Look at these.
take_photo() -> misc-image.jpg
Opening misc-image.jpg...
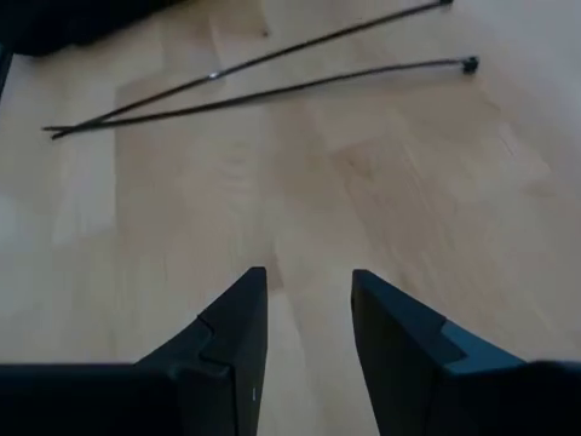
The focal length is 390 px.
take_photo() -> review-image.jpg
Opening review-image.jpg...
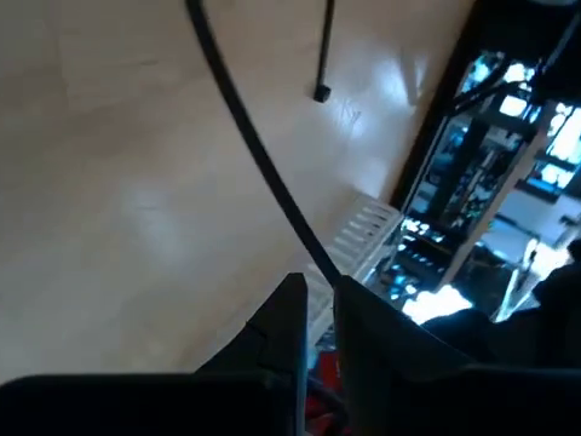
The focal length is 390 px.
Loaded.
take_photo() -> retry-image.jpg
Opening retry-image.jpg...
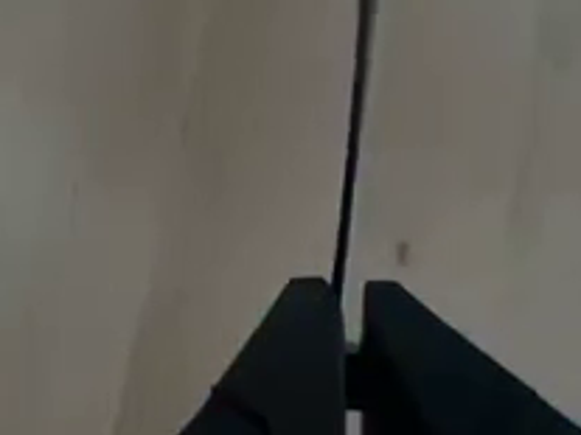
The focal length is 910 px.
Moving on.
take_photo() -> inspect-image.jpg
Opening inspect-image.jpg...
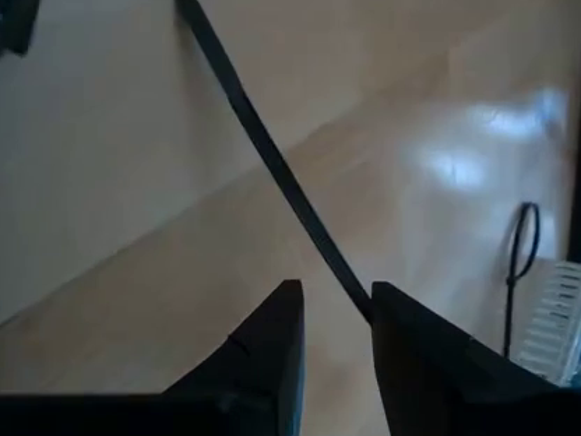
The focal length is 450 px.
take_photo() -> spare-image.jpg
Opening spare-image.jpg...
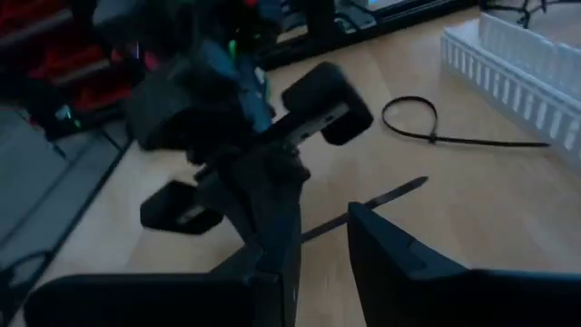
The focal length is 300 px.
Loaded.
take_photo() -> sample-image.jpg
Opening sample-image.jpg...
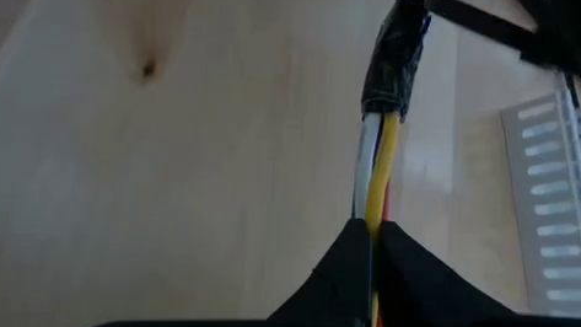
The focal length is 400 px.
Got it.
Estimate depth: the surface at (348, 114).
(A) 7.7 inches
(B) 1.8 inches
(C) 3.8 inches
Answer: A
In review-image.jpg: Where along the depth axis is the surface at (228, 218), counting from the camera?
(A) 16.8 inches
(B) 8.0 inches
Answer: B
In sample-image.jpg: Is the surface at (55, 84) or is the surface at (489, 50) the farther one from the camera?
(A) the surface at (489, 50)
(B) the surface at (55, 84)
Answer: A
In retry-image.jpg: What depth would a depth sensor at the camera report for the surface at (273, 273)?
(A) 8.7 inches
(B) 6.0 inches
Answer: A
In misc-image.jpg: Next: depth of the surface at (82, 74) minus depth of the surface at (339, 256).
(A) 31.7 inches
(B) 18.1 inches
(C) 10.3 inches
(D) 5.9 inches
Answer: D
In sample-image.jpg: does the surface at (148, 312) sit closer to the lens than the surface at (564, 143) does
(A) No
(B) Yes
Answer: B
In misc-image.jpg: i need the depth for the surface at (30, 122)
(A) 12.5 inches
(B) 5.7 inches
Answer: A
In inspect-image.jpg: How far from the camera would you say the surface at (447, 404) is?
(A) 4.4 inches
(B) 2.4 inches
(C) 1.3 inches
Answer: B
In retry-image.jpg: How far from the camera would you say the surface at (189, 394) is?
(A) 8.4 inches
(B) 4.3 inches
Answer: A
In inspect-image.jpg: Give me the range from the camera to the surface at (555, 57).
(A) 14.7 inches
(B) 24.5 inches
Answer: A
